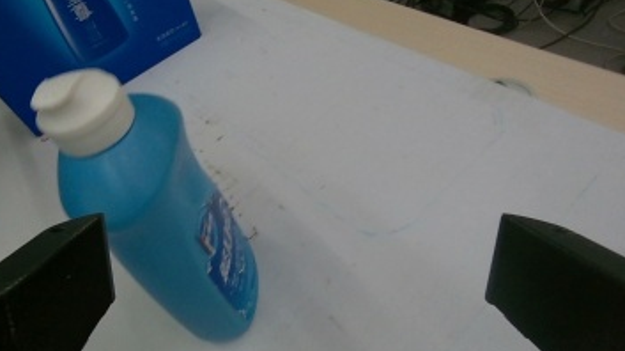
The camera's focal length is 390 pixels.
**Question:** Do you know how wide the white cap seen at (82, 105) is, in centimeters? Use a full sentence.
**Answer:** Measured across, the white cap seen at (82, 105) comes to 3.3 cm.

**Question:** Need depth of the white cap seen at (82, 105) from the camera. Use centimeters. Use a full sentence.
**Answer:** Measured from the camera, the white cap seen at (82, 105) is 13.5 cm away.

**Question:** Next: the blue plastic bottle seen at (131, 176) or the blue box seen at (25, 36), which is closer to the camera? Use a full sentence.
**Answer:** Of the blue plastic bottle seen at (131, 176) and the blue box seen at (25, 36), the one in front from the camera's view is the blue plastic bottle.

